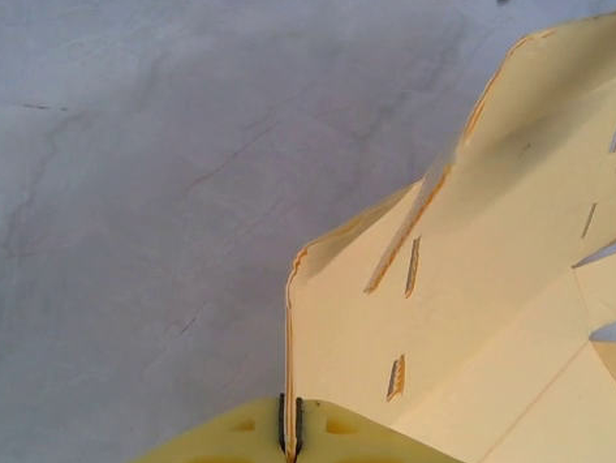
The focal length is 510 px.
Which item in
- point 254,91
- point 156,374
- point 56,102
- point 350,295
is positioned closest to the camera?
point 350,295

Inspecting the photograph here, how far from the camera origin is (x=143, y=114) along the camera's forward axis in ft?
0.766

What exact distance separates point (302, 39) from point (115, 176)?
13.9 cm

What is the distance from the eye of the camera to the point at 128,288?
198 millimetres

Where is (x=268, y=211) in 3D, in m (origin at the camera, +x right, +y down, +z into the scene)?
(-0.018, -0.009, 0.236)

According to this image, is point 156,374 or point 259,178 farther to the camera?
point 259,178

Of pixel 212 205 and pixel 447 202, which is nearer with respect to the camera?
pixel 447 202

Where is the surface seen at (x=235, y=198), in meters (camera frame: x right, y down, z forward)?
(-0.033, -0.015, 0.233)

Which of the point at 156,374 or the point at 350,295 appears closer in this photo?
the point at 350,295

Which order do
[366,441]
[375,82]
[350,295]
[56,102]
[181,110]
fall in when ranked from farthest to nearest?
[375,82], [181,110], [56,102], [350,295], [366,441]

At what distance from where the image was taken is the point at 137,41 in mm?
250

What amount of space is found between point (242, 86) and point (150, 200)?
0.270 ft

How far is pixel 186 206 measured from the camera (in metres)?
0.223

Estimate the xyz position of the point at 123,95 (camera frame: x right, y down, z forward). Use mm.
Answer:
(-85, -63, 233)

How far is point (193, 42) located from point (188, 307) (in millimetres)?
140

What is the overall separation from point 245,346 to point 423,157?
149mm

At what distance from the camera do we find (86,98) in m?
0.226

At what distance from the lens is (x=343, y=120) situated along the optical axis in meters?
0.277

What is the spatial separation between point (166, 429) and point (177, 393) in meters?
0.013

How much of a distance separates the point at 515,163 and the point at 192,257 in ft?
0.424

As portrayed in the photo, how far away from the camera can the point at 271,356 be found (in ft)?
0.685

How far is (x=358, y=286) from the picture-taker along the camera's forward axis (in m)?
0.132

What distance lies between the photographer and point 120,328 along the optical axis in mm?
192
